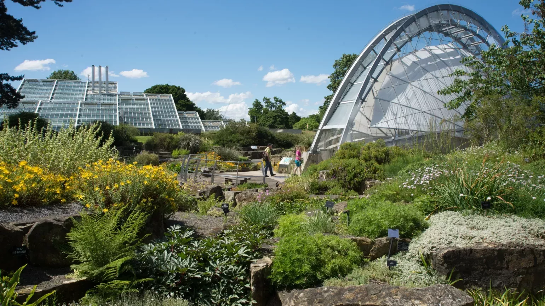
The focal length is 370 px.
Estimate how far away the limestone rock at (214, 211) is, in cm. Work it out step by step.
Opposite edges: (207, 210), (224, 214)
Actual size ≈ 36.2 cm
Size in the image = √((224 − 207)² + (214 − 210)²) = 17 px
Distance from the camera = focal length × actual size / size in the image = 370 × 36.2 / 17 = 787.9 cm
